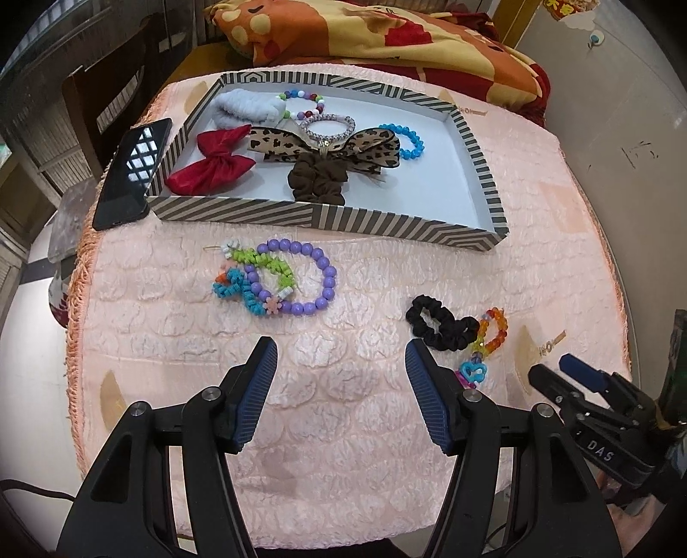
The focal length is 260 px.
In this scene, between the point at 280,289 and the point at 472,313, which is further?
the point at 472,313

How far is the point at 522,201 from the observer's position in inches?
11.56

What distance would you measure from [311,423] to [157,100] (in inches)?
17.08

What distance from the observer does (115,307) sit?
163mm

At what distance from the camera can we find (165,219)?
0.20 meters

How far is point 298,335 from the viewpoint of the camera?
0.19 metres

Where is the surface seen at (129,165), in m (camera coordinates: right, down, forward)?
(-0.235, -0.129, 0.206)

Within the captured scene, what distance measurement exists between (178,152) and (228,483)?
0.880 ft

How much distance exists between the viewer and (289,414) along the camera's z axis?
0.540 ft

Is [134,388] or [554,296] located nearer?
[134,388]

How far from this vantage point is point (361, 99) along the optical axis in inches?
11.71

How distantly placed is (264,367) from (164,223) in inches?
7.13

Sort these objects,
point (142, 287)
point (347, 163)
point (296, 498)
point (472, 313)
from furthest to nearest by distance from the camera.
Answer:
1. point (347, 163)
2. point (472, 313)
3. point (142, 287)
4. point (296, 498)

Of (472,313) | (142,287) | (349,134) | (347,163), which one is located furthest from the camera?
(349,134)

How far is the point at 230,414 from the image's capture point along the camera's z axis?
0.07 metres

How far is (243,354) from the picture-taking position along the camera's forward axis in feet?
0.57

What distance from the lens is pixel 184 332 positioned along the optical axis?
0.17m

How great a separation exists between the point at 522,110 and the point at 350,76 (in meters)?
0.40

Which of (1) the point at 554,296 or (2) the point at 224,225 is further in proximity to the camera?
(1) the point at 554,296

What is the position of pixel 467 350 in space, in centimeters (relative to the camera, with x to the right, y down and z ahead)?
(10.9, 6.0, 20.2)

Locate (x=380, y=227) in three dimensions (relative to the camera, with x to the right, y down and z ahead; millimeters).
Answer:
(33, -43, 211)

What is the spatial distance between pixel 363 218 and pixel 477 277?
127 millimetres

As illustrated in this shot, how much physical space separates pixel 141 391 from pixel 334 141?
29.7 centimetres
